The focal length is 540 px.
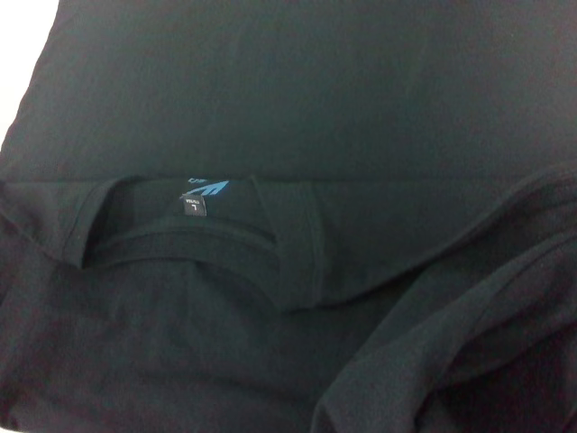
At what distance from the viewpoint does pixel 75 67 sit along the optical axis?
0.54 meters

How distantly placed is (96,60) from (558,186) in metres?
0.43

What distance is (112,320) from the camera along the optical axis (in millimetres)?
362

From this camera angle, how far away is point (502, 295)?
23.5 centimetres

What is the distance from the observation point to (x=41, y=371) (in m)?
0.37

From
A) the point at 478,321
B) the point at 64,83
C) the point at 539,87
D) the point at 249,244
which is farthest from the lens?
the point at 64,83

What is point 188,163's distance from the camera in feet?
1.29

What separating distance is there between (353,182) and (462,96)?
0.245 feet

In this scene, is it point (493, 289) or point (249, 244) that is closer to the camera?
point (493, 289)

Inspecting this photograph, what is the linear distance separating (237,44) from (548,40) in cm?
22.6

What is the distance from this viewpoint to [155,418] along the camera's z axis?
0.31 m

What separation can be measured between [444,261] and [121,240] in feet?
0.76

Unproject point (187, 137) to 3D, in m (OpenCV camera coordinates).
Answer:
(-0.078, -0.059, 0.405)

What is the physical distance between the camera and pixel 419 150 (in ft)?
0.99

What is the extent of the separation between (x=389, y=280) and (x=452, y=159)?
73 millimetres

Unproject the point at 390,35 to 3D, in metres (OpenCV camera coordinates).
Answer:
(0.061, -0.115, 0.347)

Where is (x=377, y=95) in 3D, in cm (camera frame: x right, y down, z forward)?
(5.1, -7.4, 33.2)

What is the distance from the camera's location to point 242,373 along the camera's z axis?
0.30 m

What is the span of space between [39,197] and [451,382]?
0.37 m

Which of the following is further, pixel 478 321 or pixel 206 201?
pixel 206 201

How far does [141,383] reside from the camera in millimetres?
328

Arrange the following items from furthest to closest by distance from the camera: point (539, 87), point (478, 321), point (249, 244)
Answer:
1. point (249, 244)
2. point (539, 87)
3. point (478, 321)

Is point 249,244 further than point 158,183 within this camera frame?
No
